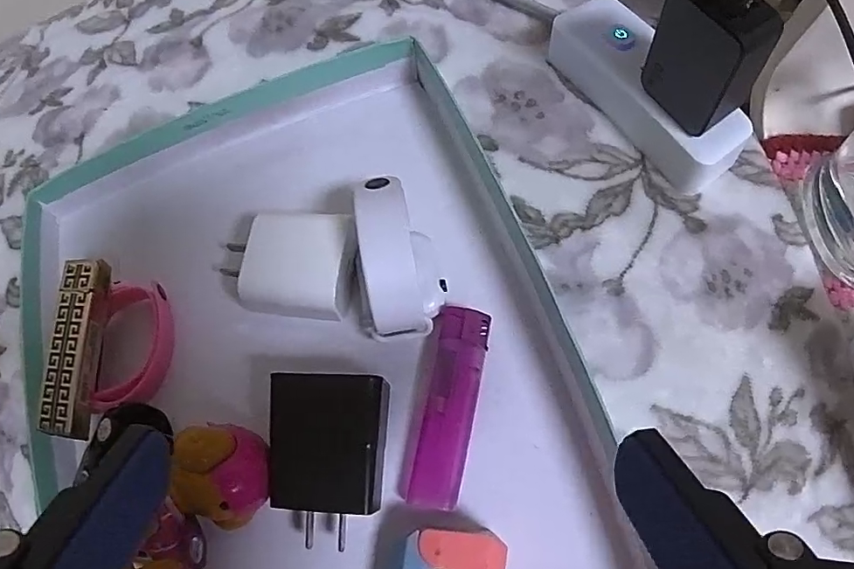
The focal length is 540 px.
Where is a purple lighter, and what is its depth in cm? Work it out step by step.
Position in the image: (463, 329)
Endpoints: (428, 507), (466, 308)
Apparent size = √((466 - 428)² + (507 - 308)²) = 203 px
True size ≈ 7.9 cm
Distance from the camera = focal length · true size / apparent size = 540 · 7.9 / 203 = 21.0 cm
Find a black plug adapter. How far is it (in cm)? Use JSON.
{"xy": [711, 45], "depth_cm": 16.9}
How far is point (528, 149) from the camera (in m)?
0.254
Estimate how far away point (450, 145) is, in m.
0.255
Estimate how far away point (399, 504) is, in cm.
19.5
